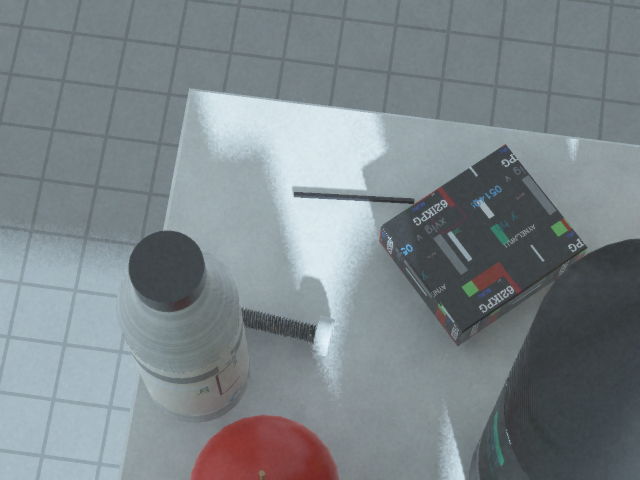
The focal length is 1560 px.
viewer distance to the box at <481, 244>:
762 millimetres
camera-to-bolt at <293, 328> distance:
761 millimetres
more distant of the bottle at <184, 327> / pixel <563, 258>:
Pixel <563, 258>
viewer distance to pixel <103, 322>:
1510 millimetres
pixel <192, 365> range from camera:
659 millimetres
